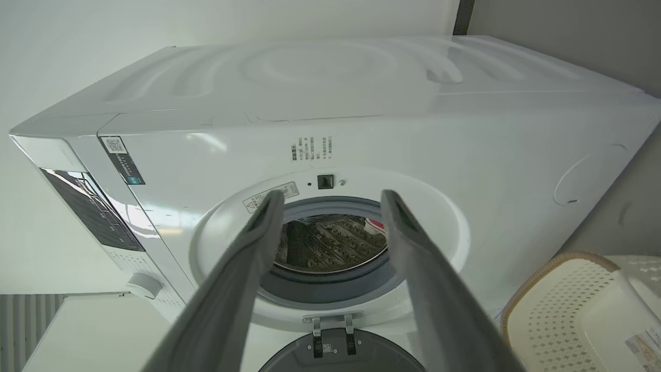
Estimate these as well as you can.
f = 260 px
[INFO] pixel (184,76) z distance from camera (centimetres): 42.0
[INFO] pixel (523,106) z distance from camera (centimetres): 29.3
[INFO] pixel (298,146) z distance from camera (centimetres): 28.9
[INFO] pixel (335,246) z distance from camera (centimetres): 82.5
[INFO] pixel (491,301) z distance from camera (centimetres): 59.7
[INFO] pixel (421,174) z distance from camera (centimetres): 32.8
